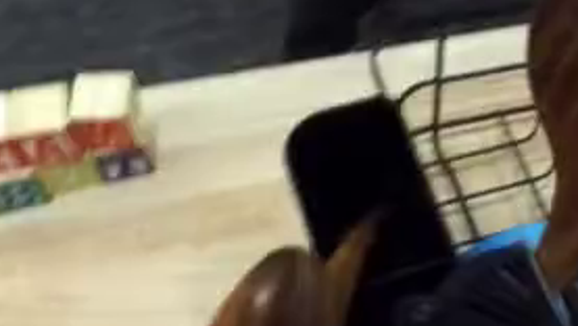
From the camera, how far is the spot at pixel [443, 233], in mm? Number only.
281
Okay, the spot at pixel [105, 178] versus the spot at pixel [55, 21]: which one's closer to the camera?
spot at pixel [105, 178]
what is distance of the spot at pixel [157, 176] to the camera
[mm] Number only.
461
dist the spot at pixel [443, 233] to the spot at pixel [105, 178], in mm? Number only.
239
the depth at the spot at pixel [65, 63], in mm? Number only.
1674
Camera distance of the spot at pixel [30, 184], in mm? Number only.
440
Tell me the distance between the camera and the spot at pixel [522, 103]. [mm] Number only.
462
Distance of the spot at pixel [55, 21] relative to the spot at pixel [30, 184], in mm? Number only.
1387
